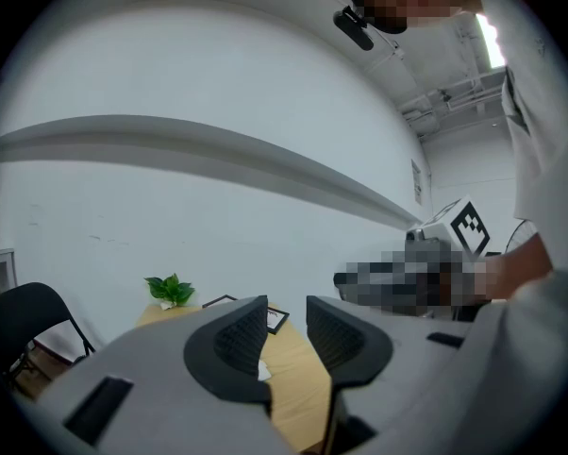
**Question:** delta depth point (x=358, y=232) vs point (x=240, y=164)?
[A] 23.1 cm
[B] 38.1 cm
[C] 8.5 cm
[D] 14.0 cm
**Answer:** B

**Question:** For my depth test, please say which of point (x=352, y=210) and point (x=172, y=177) is the farther object.
[A] point (x=352, y=210)
[B] point (x=172, y=177)
**Answer:** A

**Question:** What's the z-distance of point (x=309, y=129) from the camera?
[A] 65.2 cm
[B] 39.2 cm
**Answer:** A

**Question:** Estimate the camera's range to point (x=375, y=131).
[A] 458.1 cm
[B] 212.7 cm
[C] 98.8 cm
**Answer:** C

